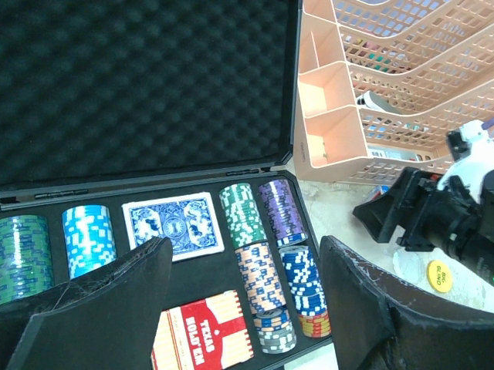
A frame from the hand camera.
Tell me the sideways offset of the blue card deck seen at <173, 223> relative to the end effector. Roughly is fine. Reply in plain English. 8cm left or so.
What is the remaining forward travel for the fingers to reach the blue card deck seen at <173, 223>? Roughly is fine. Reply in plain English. Roughly 12cm ahead of the tips.
